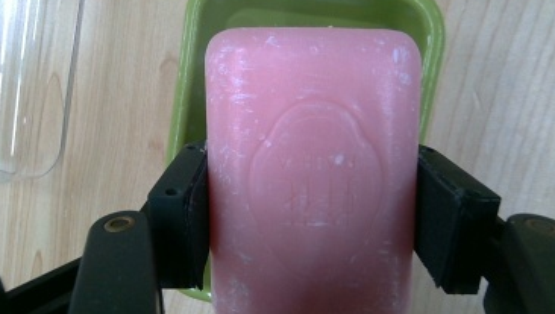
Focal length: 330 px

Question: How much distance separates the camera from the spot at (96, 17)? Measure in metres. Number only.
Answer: 0.162

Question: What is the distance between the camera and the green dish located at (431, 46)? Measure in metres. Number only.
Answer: 0.108

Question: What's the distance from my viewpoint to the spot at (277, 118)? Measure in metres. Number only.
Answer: 0.065

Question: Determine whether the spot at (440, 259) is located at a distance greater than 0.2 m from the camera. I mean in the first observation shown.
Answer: no

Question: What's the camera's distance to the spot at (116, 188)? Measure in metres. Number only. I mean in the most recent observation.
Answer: 0.167

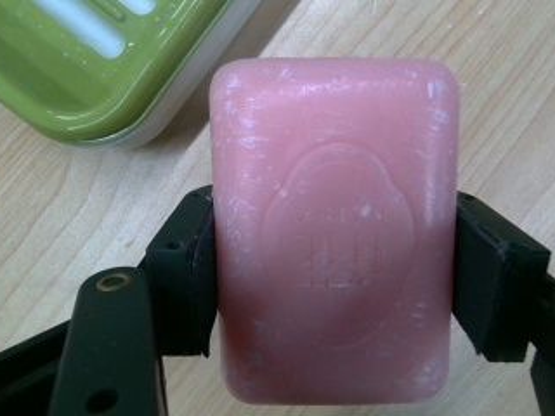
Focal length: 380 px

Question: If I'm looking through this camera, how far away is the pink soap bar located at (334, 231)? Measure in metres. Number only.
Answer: 0.068

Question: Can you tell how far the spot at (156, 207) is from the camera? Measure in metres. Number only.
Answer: 0.138

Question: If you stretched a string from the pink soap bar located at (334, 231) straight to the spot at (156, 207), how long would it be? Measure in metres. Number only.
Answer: 0.088

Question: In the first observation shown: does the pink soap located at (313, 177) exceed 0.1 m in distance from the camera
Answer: no

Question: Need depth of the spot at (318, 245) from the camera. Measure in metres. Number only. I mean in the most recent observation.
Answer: 0.068

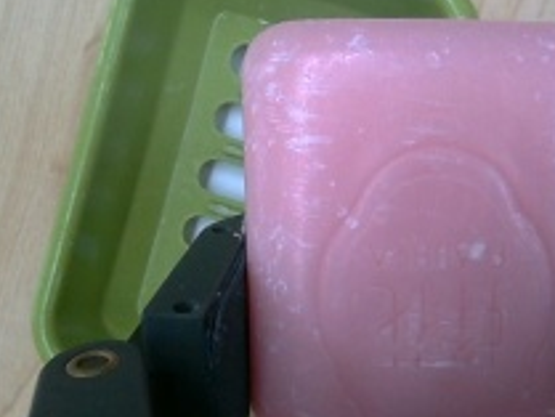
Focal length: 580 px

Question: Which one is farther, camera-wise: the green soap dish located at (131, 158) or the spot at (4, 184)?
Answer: spot at (4, 184)

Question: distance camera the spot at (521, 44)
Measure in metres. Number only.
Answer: 0.066

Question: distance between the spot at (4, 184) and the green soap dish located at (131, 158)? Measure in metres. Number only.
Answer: 0.059

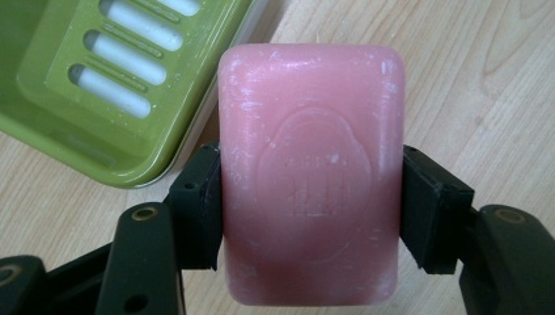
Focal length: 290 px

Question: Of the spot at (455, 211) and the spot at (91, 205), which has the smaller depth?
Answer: spot at (455, 211)

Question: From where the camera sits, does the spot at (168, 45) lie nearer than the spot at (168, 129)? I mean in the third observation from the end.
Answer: yes

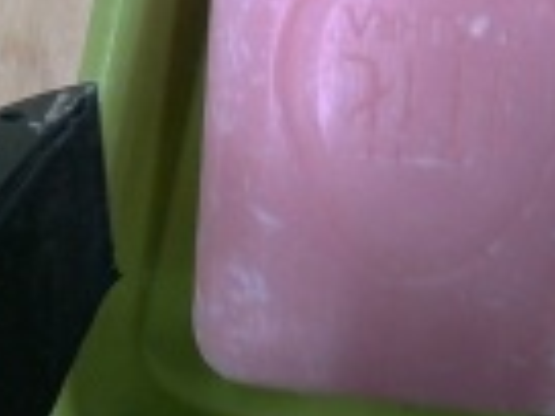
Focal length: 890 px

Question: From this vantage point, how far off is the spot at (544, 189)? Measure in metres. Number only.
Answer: 0.093

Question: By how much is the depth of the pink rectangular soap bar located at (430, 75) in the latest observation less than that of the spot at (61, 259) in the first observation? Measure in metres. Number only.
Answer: 0.083

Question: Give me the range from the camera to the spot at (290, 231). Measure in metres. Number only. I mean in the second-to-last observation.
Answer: 0.070

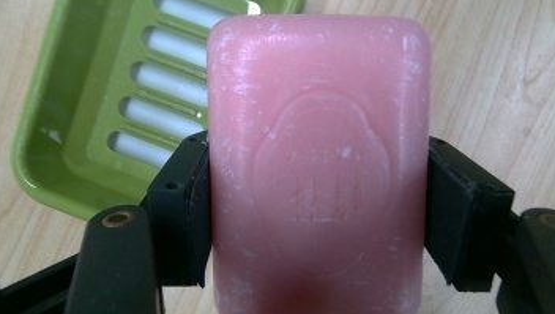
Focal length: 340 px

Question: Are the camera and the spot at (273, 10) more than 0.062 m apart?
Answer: yes

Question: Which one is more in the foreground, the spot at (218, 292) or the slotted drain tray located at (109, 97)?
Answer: spot at (218, 292)

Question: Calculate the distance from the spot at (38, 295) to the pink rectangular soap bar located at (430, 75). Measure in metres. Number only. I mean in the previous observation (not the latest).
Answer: 0.044

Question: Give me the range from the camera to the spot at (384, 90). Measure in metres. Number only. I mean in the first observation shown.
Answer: 0.067

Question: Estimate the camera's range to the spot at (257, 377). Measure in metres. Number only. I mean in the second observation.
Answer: 0.075

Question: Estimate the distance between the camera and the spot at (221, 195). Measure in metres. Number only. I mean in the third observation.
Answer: 0.174

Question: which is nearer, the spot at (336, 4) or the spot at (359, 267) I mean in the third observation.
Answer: spot at (359, 267)

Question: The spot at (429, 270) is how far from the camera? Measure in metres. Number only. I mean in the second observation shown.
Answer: 0.070

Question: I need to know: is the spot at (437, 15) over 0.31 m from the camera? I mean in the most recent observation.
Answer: no

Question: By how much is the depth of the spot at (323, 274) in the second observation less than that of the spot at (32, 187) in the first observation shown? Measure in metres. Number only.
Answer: 0.105

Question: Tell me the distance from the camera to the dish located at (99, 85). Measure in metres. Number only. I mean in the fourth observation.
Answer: 0.133

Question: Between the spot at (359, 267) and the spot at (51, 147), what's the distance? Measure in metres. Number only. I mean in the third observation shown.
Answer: 0.155

